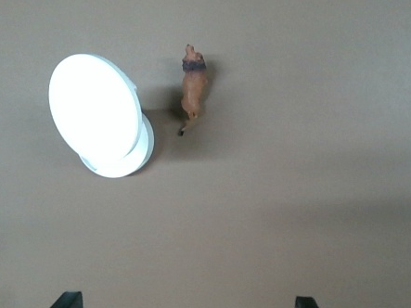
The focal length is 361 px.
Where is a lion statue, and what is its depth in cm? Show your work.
Position in the image: (194, 91)
Edge pixels: (181, 89), (204, 90)
Apparent span = √((204 - 181)² + (90 - 89)²) = 23 px
Physical span ≈ 3.3 cm
Depth = focal length · physical span / apparent span = 361 · 3.3 / 23 = 51.8 cm
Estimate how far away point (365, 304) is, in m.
0.607
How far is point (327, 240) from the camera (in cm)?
59.3
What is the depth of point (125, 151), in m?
0.379
